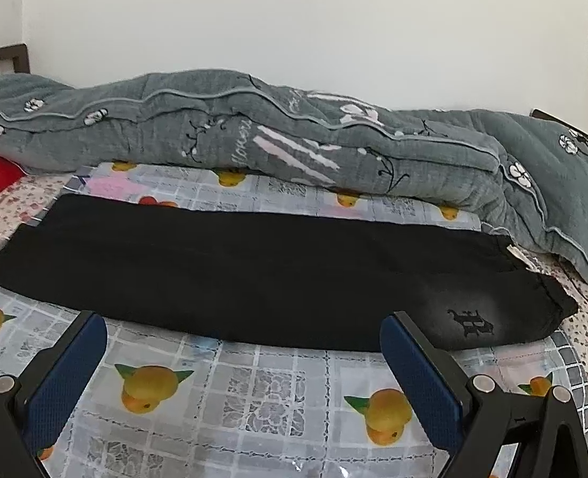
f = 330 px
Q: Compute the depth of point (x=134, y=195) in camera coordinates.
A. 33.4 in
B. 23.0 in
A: B
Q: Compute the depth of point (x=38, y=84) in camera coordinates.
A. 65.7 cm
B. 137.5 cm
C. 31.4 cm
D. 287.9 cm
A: A
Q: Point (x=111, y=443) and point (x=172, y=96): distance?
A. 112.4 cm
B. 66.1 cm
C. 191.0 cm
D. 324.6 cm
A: B
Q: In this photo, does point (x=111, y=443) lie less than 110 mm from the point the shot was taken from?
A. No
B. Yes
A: A
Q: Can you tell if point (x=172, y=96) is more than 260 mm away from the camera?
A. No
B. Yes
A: B
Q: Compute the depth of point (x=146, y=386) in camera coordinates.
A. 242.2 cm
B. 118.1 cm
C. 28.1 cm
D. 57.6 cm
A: C
